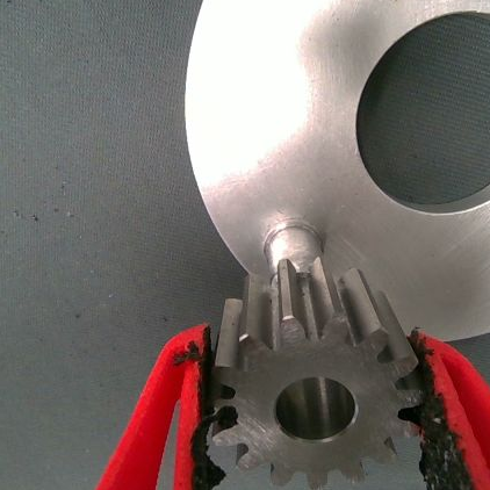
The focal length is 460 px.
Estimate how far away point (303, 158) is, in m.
0.122
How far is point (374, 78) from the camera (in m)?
0.120
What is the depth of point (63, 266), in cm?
14.0
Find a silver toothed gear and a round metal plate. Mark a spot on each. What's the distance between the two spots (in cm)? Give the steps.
Silver toothed gear: at (316, 360), depth ~ 7.8 cm
Round metal plate: at (295, 29), depth ~ 11.0 cm
Difference in the image plane ~ 7.2 cm
Depth difference = 11.0 - 7.8 = 3.2 cm
Distance = sqrt(difference in the image plane**2 + depth difference**2) = sqrt(7.2**2 + 3.2**2) = 7.9 cm
